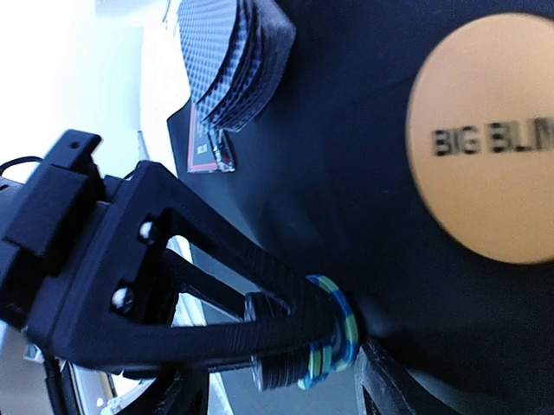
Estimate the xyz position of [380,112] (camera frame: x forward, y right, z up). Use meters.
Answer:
(0.073, 0.027, 0.025)

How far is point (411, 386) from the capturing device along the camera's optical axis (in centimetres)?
6.1

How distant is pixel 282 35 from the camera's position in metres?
0.090

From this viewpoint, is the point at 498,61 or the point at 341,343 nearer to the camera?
the point at 498,61

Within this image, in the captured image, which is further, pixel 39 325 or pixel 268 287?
pixel 268 287

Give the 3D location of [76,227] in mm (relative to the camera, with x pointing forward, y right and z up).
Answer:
(70, -57, -6)

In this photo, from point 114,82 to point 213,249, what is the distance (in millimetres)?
622

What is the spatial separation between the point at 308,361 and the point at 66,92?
26.56 inches

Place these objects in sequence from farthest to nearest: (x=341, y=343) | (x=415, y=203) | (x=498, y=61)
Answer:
(x=341, y=343)
(x=415, y=203)
(x=498, y=61)

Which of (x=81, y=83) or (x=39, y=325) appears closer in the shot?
(x=39, y=325)

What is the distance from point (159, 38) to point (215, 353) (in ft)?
1.191

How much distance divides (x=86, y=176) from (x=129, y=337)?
48 mm

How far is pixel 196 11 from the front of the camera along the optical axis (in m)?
0.113

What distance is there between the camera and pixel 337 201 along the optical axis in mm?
95

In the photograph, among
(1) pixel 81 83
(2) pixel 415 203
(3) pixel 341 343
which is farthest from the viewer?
(1) pixel 81 83

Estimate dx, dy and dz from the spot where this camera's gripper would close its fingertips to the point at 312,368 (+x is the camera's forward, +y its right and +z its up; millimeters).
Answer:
(-6, 10, -2)

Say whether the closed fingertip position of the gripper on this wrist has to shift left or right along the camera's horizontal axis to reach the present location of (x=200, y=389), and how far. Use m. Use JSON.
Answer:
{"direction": "left", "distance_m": 0.028}

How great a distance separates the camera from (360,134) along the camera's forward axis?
8.1 cm

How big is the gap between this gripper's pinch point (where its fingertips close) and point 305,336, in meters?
0.017

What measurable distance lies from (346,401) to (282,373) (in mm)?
44

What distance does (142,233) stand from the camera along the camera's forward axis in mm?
78

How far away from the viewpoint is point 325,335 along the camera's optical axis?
0.286 ft

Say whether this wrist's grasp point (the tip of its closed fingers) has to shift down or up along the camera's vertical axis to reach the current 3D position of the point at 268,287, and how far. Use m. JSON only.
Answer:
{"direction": "up", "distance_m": 0.027}

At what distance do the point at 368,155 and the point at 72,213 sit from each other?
0.277 feet

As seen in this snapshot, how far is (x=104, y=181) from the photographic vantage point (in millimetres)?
92

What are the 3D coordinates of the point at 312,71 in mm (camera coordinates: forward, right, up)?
(92, 11, 45)

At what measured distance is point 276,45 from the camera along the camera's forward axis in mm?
92
